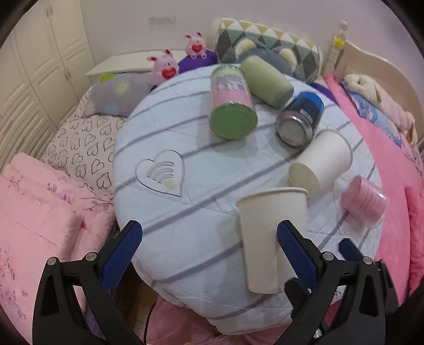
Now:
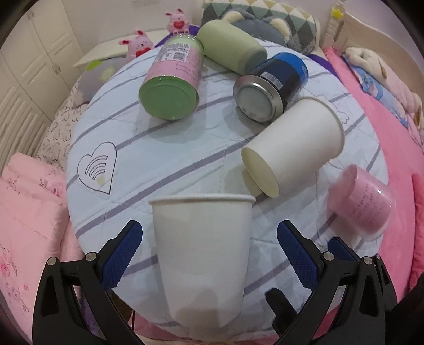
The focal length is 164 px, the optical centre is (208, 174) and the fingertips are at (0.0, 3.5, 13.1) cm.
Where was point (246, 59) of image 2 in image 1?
[281, 95]
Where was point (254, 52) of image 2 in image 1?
[287, 90]
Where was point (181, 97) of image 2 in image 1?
[245, 122]
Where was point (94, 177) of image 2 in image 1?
[161, 181]
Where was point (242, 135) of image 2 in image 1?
[282, 155]
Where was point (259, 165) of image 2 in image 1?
[305, 175]
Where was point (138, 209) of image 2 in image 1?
[212, 209]
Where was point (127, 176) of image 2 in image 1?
[198, 181]
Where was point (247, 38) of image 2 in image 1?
[281, 76]
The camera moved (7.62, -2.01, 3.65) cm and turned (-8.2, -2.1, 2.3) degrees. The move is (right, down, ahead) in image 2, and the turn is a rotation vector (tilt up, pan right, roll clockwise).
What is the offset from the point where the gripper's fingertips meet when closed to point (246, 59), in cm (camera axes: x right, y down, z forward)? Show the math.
Same point in image 1: (281, 95)
Lens distortion: too large to triangulate
Depth ≈ 17.6 cm
Right of the camera ≈ 5.1 cm
Down from the camera ≈ -15.5 cm
Offset = (right, down, depth) − fingertips = (5.1, -15.5, 17.6) − (0.0, 3.5, 13.1) = (5.1, -19.0, 4.5) cm
Is that point where the fingertips would close? no
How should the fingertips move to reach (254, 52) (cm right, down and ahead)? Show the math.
Same point in image 1: (287, 90)
Lens distortion: too large to triangulate
Depth ≈ 16.8 cm
Right of the camera ≈ 6.1 cm
Down from the camera ≈ -16.3 cm
Offset = (right, down, depth) − fingertips = (6.1, -16.3, 16.8) − (0.0, 3.5, 13.1) = (6.1, -19.8, 3.7) cm
Is that point where the fingertips would close? no
